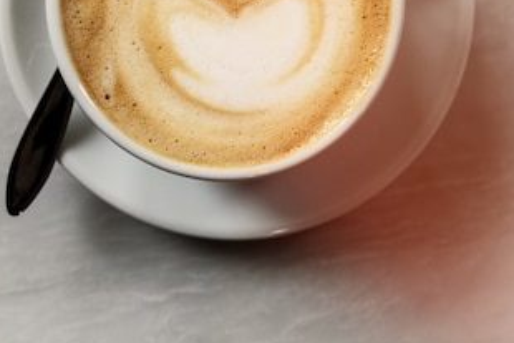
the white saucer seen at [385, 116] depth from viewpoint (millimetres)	456
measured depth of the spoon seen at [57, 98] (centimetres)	43.6
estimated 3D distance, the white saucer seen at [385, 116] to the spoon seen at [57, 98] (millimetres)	101
